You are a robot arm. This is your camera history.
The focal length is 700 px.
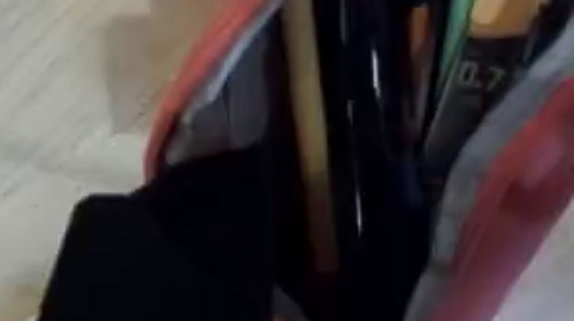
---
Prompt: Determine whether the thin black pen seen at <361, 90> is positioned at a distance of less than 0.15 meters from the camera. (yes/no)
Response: No

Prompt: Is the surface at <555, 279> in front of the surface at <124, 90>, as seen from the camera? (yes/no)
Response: No

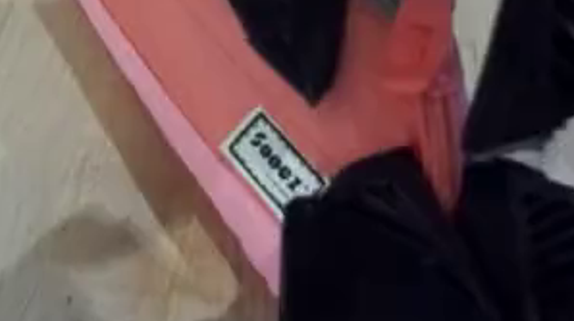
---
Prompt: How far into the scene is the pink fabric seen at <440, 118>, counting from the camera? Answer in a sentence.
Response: The camera sees the pink fabric seen at <440, 118> at a depth of 0.179 meters.

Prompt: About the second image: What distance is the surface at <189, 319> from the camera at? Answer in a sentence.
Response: From where the picture was taken, the surface at <189, 319> is about 0.242 meters away.

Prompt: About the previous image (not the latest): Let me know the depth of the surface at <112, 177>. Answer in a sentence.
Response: The depth of the surface at <112, 177> is 0.267 meters.

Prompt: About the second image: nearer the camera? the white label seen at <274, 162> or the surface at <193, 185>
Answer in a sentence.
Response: Comparing how far the white label seen at <274, 162> and the surface at <193, 185> are from the camera, the nearer is the white label seen at <274, 162>.

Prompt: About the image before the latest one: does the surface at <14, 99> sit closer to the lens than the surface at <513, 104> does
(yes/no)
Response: No

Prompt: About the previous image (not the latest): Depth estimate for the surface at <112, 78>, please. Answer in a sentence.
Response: From where the picture was taken, the surface at <112, 78> is about 0.250 meters away.

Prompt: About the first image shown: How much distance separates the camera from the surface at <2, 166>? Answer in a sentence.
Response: The photo places the surface at <2, 166> at a depth of 0.259 meters.

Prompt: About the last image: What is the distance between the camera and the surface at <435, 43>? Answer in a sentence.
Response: The distance from the camera to the surface at <435, 43> comes out to 0.179 meters.

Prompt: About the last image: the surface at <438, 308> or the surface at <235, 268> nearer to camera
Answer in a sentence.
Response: Between the surface at <235, 268> and the surface at <438, 308>, the nearer to the camera turns out to be the surface at <438, 308>.

